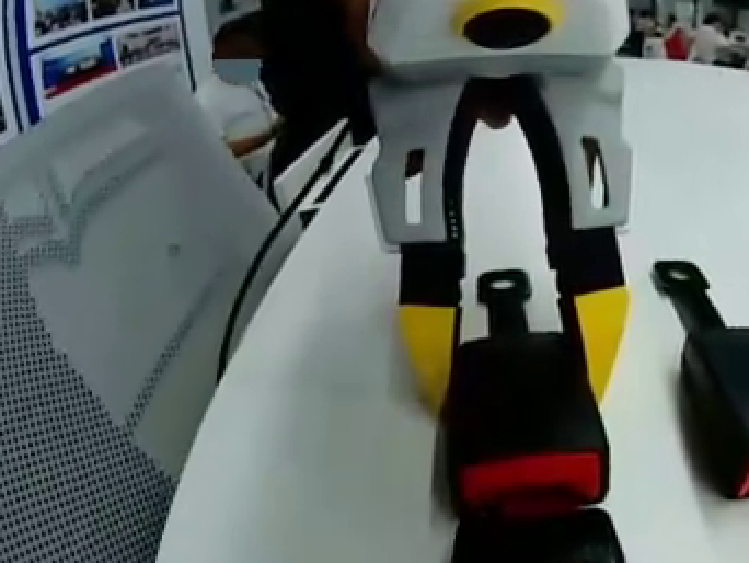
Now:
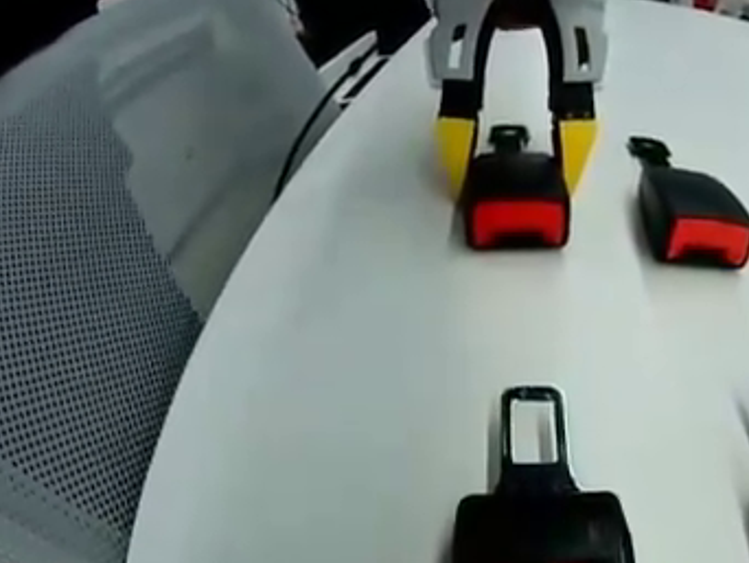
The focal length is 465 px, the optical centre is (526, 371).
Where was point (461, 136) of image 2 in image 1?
[437, 329]
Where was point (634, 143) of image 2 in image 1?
[660, 273]
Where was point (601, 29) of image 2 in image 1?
[620, 137]
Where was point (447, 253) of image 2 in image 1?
[433, 508]
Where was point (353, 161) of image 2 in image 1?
[306, 331]
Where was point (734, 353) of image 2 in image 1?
out of view
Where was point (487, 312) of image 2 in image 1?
out of view
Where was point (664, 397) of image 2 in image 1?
out of view
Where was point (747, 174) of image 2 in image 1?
out of view
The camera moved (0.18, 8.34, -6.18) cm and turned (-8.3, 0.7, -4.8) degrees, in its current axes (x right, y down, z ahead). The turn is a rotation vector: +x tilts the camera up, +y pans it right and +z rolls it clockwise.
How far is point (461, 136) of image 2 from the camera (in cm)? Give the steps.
Match in image 1: (437, 329)
Lens distortion: too large to triangulate
Depth by eye ≈ 23.2 cm
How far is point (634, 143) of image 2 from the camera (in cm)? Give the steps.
Match in image 1: (660, 273)
Lens distortion: too large to triangulate
Depth by eye ≈ 30.6 cm
